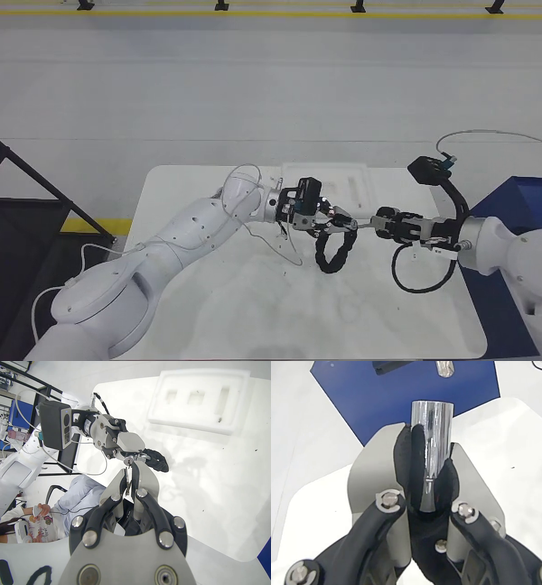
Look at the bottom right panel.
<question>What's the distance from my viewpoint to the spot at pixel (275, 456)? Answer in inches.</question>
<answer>Roughly 83.8 in.</answer>
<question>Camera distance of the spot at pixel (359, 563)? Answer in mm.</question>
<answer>It's roughly 75 mm from the lens.</answer>
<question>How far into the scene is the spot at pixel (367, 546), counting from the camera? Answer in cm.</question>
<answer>About 7.8 cm.</answer>
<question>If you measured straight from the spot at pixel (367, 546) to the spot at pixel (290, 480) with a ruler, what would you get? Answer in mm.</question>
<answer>Somewhere around 1909 mm.</answer>
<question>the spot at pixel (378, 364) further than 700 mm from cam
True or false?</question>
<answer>False.</answer>
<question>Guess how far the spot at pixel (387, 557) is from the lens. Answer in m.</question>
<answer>The depth is 0.087 m.</answer>
